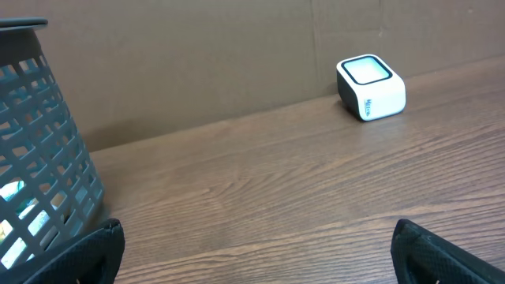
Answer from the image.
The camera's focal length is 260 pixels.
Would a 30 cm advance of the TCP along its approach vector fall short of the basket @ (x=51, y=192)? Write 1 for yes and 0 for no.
0
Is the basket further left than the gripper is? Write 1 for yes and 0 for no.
1
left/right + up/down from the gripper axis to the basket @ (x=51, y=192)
left by 22.7 cm / down by 10.3 cm
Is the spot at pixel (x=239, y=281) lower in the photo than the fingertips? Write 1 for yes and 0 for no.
1
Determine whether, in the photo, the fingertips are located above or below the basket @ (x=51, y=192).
below
